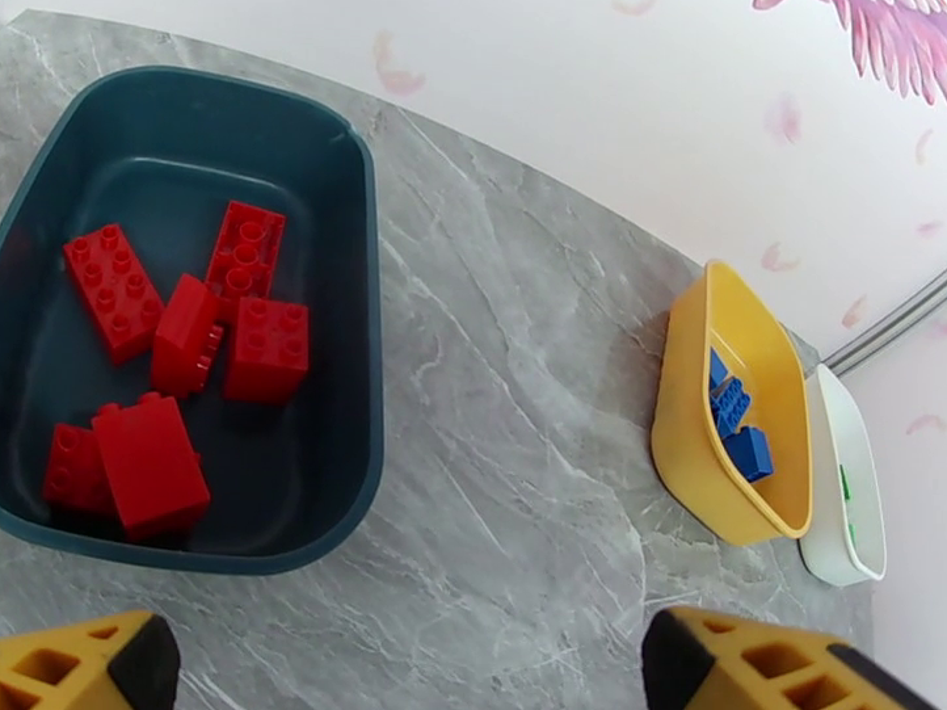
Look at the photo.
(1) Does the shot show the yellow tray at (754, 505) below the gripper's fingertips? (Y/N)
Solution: N
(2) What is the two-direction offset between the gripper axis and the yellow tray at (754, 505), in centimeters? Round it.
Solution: right: 23 / down: 13
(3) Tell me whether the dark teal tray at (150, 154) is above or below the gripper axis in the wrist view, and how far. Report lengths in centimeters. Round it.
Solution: up: 7
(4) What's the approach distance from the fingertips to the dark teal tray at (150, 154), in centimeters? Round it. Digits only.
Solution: 25
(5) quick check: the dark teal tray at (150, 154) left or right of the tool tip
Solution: left
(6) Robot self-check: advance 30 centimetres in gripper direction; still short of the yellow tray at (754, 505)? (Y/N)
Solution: N
